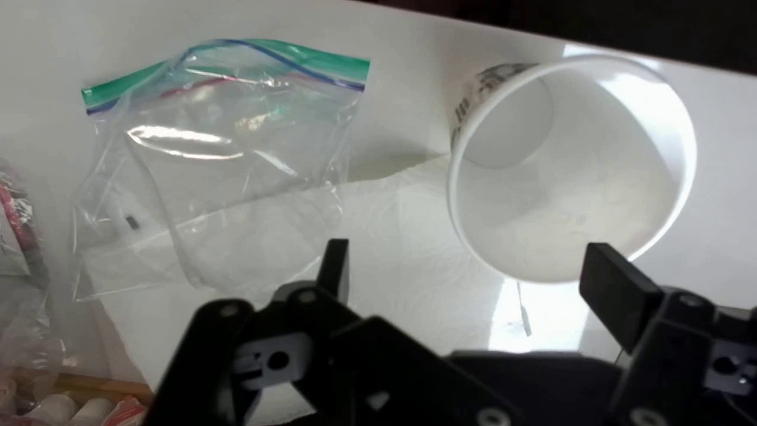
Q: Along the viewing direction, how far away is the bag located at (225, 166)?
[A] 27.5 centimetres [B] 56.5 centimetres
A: [A] 27.5 centimetres
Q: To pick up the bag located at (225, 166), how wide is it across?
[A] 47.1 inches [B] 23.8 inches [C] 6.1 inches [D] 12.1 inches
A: [C] 6.1 inches
